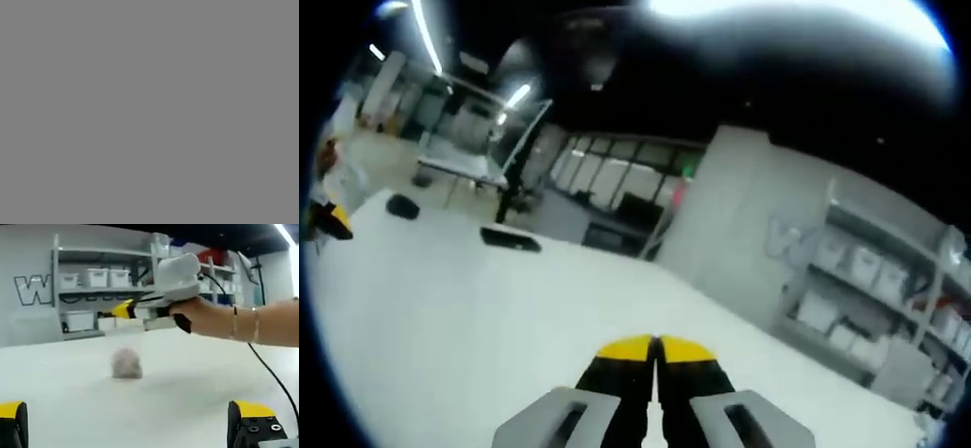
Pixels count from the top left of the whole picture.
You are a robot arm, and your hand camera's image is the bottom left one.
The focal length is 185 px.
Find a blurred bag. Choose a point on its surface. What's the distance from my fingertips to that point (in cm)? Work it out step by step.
Where the fingertips would meet: pixel (122, 394), depth ≈ 12.4 cm
Blurred bag: pixel (127, 363), depth ≈ 38.8 cm
Forward = object depth - fingertip depth = 38.8 - 12.4 = 26.4 cm
Right of the fingertips ≈ 0.6 cm
Down from the fingertips ≈ 3.4 cm
Total distance = √(forward² + right² + down²) = √(26.4² + 0.6² + 3.4²) = 26.6 cm
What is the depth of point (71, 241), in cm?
285.7
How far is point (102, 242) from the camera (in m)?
3.128
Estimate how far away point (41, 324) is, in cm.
133.6
